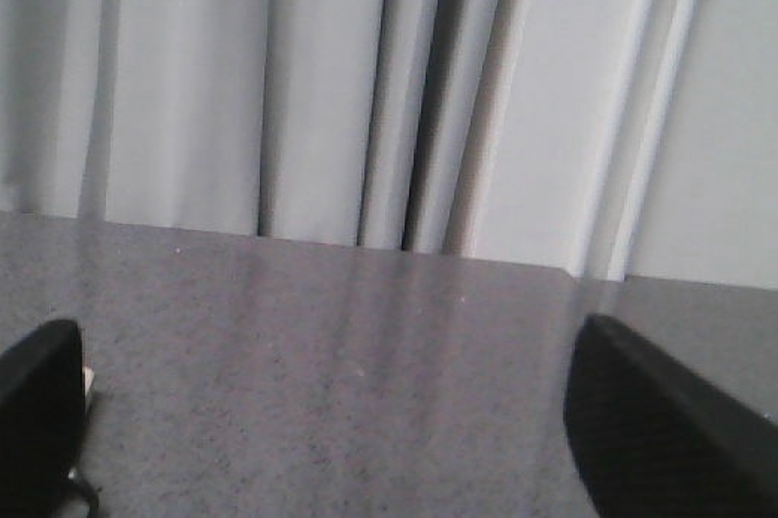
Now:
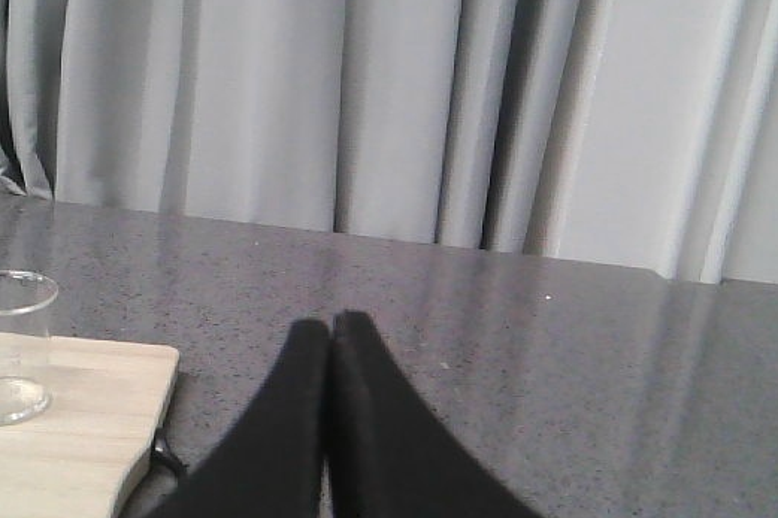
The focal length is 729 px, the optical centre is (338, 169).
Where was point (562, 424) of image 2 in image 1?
[470, 428]
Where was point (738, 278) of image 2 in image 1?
[641, 274]
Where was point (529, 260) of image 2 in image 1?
[446, 261]
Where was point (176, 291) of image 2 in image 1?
[94, 304]
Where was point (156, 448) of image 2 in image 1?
[68, 476]
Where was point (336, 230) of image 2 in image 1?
[260, 231]
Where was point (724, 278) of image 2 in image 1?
[629, 275]
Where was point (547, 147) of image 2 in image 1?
[465, 150]
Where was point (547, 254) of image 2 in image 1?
[464, 252]
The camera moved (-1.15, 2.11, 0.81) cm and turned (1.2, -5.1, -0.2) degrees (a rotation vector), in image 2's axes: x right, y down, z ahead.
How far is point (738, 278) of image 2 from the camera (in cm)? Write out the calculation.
In image 1: (641, 274)
Lens distortion: small
With the camera's turn undone = (641, 274) rotated by (-1.2, 5.1, 0.2) degrees = (721, 296)
Parallax in y = 296 - 278 = 18 px
Pixels from centre = 296 - 169 = 127 px
Depth = (focal length * move down - pixels from centre * move ahead) / parallax = (729 * 2.11 - 127 * 0.81) / 18 = (1538.19 - 102.87) / 18 = 1435.32 / 18 = 79.7 cm
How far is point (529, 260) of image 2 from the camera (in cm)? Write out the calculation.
In image 1: (446, 261)
Lens distortion: small
With the camera's turn undone = (446, 261) rotated by (-1.2, 5.1, 0.2) degrees = (513, 279)
Parallax in y = 279 - 260 = 19 px
Pixels from centre = 279 - 169 = 110 px
Depth = (focal length * move down - pixels from centre * move ahead) / parallax = (729 * 2.11 - 110 * 0.81) / 19 = (1538.19 - 89.1) / 19 = 1449.09 / 19 = 76.3 cm
